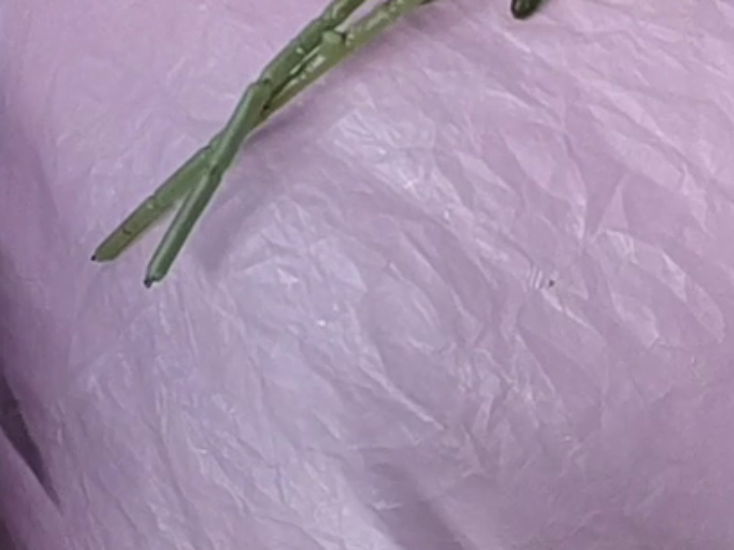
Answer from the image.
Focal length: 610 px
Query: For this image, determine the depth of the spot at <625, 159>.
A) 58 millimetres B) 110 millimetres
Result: B)
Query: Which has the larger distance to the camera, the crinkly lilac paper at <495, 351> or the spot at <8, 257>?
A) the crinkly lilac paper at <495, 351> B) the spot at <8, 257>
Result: B)
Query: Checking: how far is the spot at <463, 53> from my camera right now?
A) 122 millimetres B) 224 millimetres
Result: A)
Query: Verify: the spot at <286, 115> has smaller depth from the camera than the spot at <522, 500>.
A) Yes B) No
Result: B)
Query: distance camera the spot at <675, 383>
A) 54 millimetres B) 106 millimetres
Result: B)
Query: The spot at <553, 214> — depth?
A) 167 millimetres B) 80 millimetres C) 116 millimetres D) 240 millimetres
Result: C)
